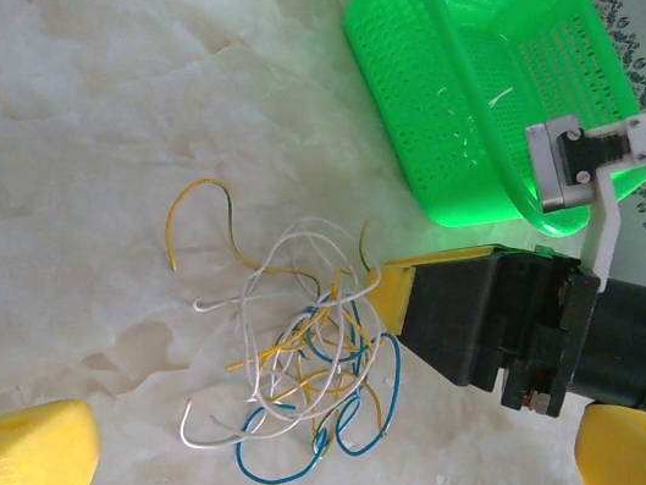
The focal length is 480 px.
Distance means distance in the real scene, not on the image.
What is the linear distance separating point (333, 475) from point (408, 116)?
0.243m

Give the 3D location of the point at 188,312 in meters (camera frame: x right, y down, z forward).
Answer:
(-0.065, 0.034, 0.233)

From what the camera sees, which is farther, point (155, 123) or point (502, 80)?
point (502, 80)

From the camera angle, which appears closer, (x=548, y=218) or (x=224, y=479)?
(x=224, y=479)

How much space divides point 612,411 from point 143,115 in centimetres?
24.0

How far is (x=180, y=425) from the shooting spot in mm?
214

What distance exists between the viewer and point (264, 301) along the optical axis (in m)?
0.262

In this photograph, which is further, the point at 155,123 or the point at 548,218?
the point at 548,218

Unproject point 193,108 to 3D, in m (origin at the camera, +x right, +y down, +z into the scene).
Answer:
(-0.072, -0.075, 0.271)

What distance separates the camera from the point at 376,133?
1.219 feet

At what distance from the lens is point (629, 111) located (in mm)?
528

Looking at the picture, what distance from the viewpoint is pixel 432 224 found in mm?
383

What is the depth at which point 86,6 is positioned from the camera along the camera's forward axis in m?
0.248

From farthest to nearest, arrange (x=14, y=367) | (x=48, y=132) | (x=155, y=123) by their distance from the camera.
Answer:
(x=155, y=123)
(x=48, y=132)
(x=14, y=367)

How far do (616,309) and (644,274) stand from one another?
535 mm

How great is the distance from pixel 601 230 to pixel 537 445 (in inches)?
10.53

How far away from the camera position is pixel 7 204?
198 mm

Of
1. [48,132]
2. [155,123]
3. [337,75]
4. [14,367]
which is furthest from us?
[337,75]

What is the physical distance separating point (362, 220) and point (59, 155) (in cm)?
18.6

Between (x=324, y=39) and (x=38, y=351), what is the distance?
28.7cm

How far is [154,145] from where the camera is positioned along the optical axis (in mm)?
248

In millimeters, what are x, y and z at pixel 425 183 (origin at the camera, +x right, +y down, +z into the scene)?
(76, -43, 357)

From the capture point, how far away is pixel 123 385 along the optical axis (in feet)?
0.672
